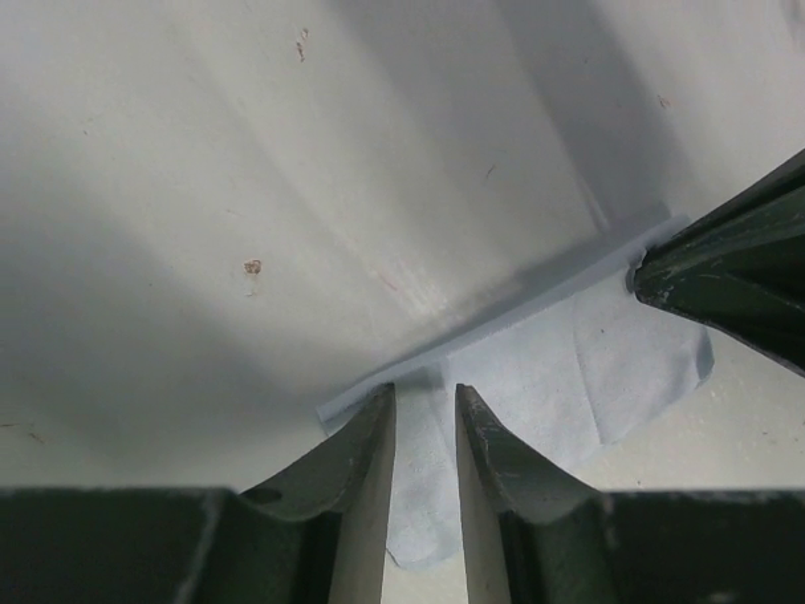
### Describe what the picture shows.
A folded, pale grey-blue cloth lies on a scuffed whitish surface, with dark gripper parts at the bottom and a dark green or black object reaching in from the right.

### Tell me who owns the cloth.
Can't tell from the photo

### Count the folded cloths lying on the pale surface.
There is one folded cloth.

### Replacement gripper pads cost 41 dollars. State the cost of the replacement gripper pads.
41 dollars

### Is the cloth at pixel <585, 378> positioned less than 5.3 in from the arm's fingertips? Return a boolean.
True

